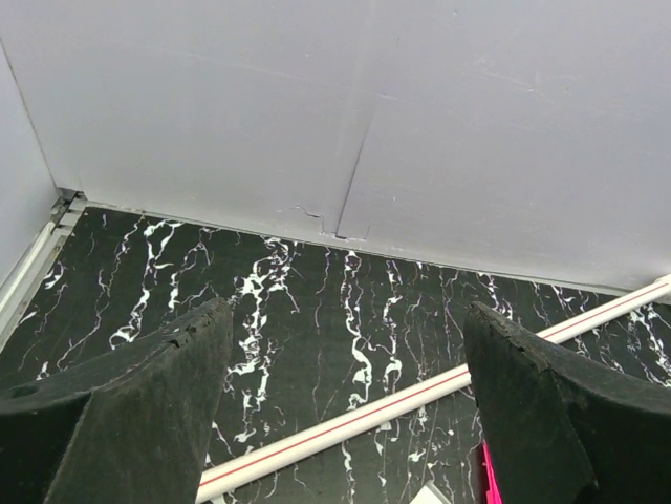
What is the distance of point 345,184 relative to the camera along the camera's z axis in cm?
61.6

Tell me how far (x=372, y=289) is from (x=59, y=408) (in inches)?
22.89

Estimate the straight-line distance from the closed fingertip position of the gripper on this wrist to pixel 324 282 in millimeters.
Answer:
480

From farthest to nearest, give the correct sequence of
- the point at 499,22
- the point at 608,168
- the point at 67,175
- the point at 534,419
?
1. the point at 67,175
2. the point at 608,168
3. the point at 499,22
4. the point at 534,419

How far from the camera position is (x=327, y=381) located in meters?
0.534

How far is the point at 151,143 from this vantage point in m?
0.581

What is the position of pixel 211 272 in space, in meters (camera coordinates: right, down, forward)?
(-0.162, 0.027, 0.602)

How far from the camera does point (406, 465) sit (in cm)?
48.7

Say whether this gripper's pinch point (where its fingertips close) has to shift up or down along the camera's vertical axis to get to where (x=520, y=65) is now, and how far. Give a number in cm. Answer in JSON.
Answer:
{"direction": "up", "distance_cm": 22.5}

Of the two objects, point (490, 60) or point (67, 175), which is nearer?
point (490, 60)

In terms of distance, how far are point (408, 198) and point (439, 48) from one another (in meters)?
0.207

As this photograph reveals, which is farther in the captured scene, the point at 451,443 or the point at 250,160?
the point at 250,160

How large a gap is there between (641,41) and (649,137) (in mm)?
134

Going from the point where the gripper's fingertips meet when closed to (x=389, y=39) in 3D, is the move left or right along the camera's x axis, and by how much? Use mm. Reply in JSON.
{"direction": "right", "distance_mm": 54}

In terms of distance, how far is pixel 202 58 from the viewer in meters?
0.499

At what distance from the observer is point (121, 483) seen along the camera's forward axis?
0.261ft

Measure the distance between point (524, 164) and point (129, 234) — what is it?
0.532 metres

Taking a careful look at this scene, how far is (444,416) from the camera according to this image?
53.3 centimetres

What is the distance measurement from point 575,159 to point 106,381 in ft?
2.049

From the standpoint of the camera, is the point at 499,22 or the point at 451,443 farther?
the point at 451,443

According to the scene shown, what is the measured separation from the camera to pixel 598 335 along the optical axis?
25.90 inches

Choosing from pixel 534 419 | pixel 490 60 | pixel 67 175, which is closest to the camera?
pixel 534 419

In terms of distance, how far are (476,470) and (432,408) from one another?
8.1 cm

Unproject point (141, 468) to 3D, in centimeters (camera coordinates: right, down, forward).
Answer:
(-3.7, 4.1, 8.7)

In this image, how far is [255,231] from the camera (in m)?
0.663

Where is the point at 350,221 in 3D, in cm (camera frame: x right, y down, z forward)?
(2.3, -4.5, 66.4)

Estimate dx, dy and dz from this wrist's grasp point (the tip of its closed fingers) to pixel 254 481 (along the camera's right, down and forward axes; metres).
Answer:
(-0.084, 0.209, 0.300)
